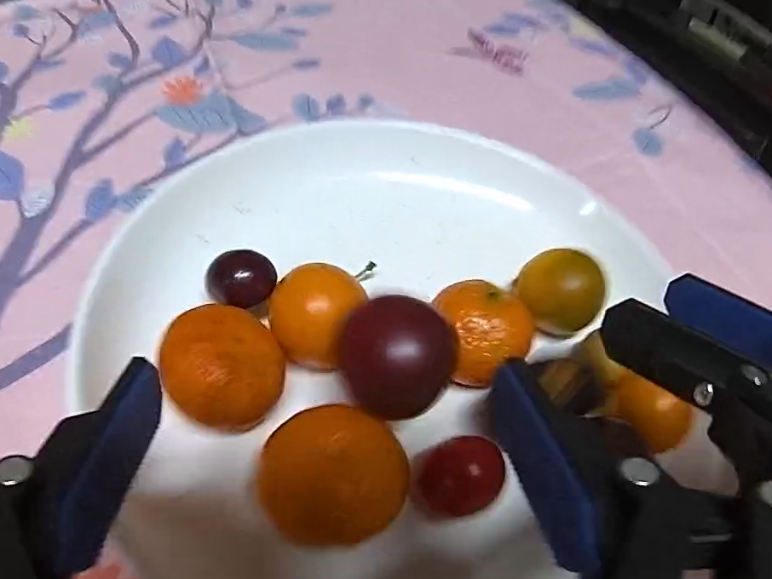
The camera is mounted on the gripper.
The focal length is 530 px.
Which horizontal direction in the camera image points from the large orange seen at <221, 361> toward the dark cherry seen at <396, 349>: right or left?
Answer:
right
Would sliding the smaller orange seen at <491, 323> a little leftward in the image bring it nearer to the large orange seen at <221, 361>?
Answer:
yes
